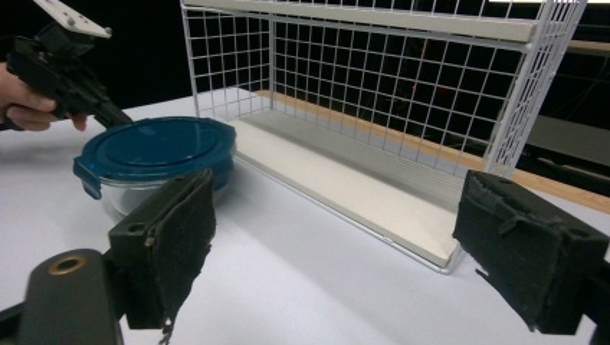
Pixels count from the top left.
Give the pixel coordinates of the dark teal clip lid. (154, 151)
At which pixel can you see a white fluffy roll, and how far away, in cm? Not visible.
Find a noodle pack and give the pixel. No noodle pack visible.
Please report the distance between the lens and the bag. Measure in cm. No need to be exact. No bag visible.
